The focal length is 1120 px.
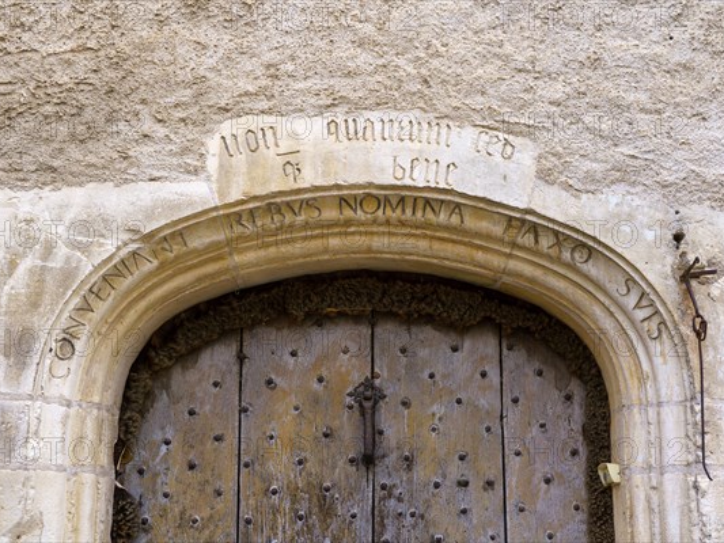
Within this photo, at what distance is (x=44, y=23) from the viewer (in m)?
3.18

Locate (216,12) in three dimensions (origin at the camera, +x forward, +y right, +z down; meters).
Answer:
(3.18, -0.41, -0.73)

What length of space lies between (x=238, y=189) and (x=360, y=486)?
0.93 metres

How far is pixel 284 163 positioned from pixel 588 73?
89 cm

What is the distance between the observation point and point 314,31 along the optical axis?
3164mm

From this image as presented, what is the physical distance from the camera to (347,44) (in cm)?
315

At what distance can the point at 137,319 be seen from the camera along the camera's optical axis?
3.14 meters

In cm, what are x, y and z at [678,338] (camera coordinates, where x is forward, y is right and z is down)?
(297, 84, 18)

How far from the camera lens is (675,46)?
3.15 metres

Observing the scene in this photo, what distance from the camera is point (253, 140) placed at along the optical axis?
307 cm

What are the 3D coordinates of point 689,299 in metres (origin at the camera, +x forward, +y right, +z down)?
(2.98, 0.87, 0.07)

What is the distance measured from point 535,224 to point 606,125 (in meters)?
0.35

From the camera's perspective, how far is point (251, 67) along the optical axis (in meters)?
3.14

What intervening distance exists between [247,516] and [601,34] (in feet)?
5.57

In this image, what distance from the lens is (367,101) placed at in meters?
3.10

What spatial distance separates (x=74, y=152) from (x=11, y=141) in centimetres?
18

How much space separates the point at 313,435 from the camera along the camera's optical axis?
3254mm

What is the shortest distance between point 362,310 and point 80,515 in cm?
99
